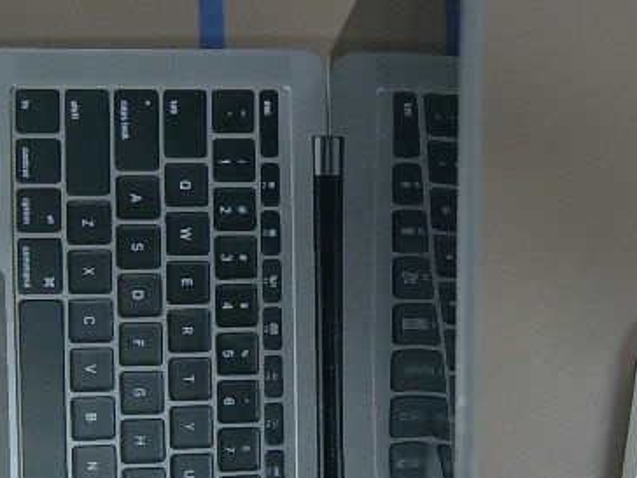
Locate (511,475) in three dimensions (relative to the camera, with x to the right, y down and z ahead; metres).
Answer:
(0.083, 0.102, 0.344)

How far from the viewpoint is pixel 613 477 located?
345mm

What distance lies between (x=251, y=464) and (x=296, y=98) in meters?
0.150

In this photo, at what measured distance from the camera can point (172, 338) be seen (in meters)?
0.332

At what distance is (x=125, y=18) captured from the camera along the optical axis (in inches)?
13.20

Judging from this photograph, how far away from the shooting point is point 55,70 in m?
0.331

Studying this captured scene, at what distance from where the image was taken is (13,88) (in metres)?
0.331

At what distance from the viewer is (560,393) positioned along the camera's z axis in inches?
13.56

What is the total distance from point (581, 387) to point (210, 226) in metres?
0.173

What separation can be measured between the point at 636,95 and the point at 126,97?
0.214 m

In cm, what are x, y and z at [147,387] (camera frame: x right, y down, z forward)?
(-6.8, 6.0, 33.2)

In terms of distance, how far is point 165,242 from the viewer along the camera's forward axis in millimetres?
331

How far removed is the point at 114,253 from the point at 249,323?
0.060m

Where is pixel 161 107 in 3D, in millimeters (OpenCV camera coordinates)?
(-62, -52, 332)

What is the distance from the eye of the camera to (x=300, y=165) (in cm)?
33.3

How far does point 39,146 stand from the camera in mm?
332

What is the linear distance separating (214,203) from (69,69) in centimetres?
7.7

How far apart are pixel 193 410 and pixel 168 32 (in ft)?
0.500
